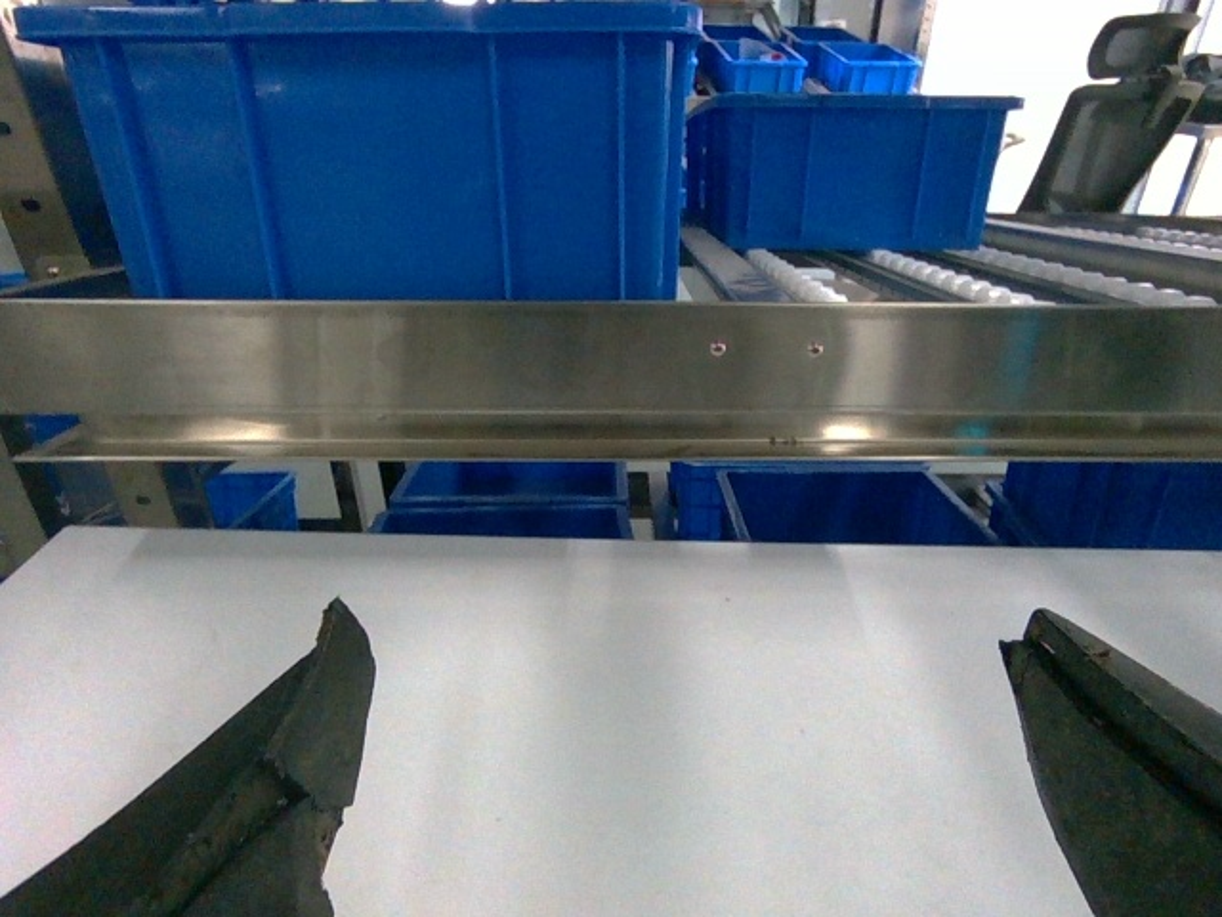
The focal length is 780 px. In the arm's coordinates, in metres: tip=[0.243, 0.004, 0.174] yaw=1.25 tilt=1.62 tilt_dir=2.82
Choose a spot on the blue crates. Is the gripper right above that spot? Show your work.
Blue crates: at (382, 163)
Going straight down, the gripper lands: below the picture
Offset right in the picture ≈ -0.142 m
Offset up in the picture ≈ 0.381 m
Picture right, in the arm's axes = (cos(yaw), sin(yaw)) = (cos(1.25), sin(1.25)) = (0.315, 0.949)
Picture up, in the arm's axes = (-sin(yaw), cos(yaw)) = (-0.949, 0.315)
Move = offset right * picture right + offset up * picture up = -0.142 * (0.315, 0.949) + 0.381 * (-0.949, 0.315) = (-0.406, -0.015) m
Goal = tip + move = (0.243, 0.004) + (-0.406, -0.015) = (-0.163, -0.011) m
Length of the move = sqrt((-0.406)^2 + (-0.015)^2) = 0.406 m
Lined up (within 0.02 m)? 0.406 >= 0.02, so no
